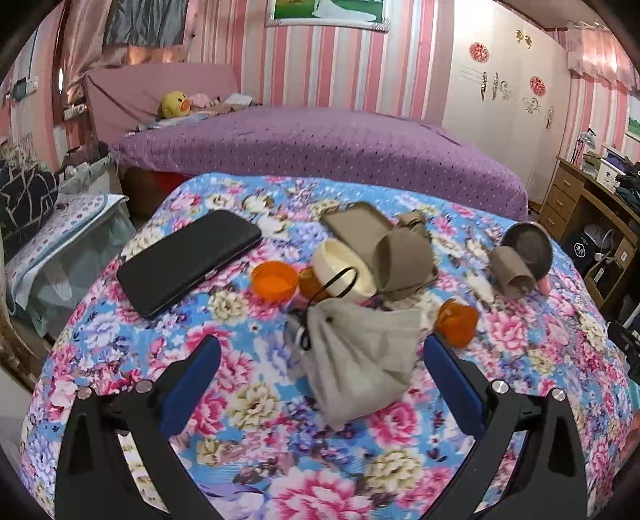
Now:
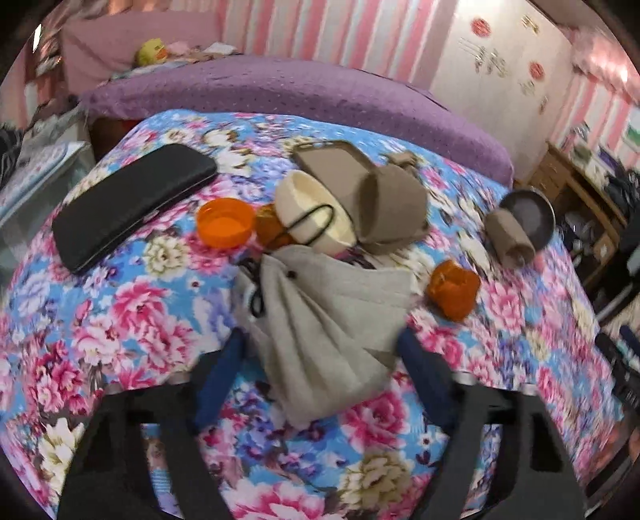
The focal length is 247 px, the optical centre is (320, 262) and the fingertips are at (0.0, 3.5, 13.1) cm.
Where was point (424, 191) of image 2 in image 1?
[429, 246]
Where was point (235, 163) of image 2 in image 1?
[275, 229]
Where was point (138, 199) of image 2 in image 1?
[199, 260]
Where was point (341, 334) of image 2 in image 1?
[366, 360]
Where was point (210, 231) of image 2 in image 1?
[262, 287]
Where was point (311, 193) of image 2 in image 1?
[339, 256]
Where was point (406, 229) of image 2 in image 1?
[415, 278]
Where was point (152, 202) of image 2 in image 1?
[211, 263]
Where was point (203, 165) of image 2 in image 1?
[249, 231]
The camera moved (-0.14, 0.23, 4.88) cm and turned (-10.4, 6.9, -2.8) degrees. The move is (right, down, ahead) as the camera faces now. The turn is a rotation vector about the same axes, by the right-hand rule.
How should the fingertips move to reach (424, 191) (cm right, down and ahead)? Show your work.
In image 1: (429, 246)
Lens distortion: small
Corrected for the turn = (429, 246) rotated by (10.4, -6.9, 2.8) degrees = (399, 206)
Parallax in x = 399 - 424 = -25 px
Pixels from centre = 399 - 320 = 79 px
Depth = (focal length * move right - pixels from centre * move ahead) / parallax = (247 * (-0.14) - 79 * 4.88) / (-25) = (-34.58 - 385.52) / (-25) = -420.1 / (-25) = 16.8 cm
Right of the camera ~ 7.7 cm
Down from the camera ~ -5.3 cm
From the fingertips = (right, down, depth) - fingertips = (7.7, -5.3, 16.8) - (0.0, 3.5, 13.1) = (7.7, -8.8, 3.7) cm
Between the fingers? no
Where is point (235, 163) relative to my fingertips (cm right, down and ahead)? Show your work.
In image 1: (275, 229)
Lens distortion: too large to triangulate
Depth by eye ~ 20.8 cm
Right of the camera ~ -7.9 cm
Down from the camera ~ -9.3 cm
From the fingertips = (right, down, depth) - fingertips = (-7.9, -9.3, 20.8) - (0.0, 3.5, 13.1) = (-7.9, -12.8, 7.7) cm
Between the fingers? no
